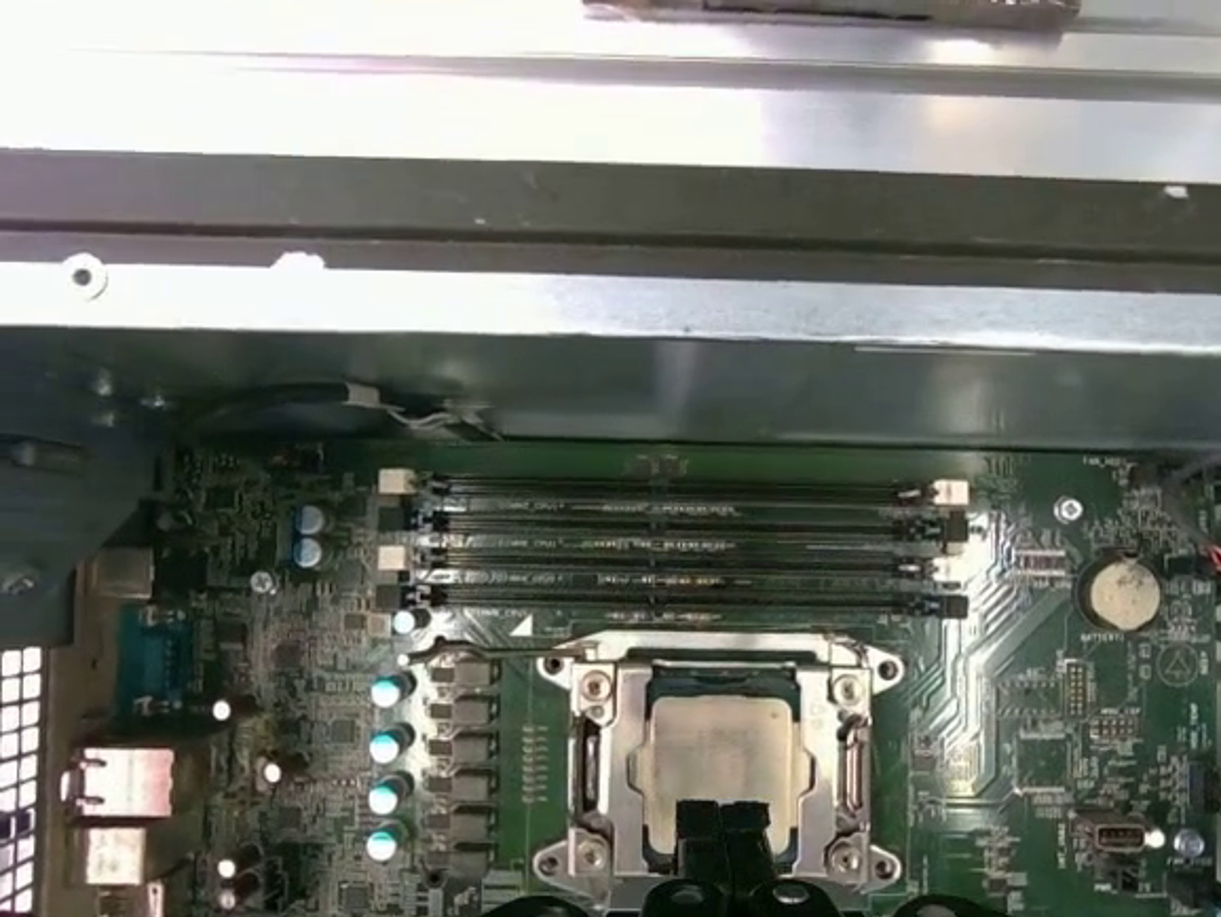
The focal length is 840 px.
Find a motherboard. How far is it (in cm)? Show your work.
Pixel: (453, 666)
Edge pixels: (124, 732), (1215, 691)
Apparent size = sqrt((1215 - 124)**2 + (732 - 691)**2) = 1092 px
Actual size ~ 29.9 cm
Depth = focal length * actual size / apparent size = 840 * 29.9 / 1092 = 23.0 cm
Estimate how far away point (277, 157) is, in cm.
8.8
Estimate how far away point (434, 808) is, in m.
0.23
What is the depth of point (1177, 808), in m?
0.24
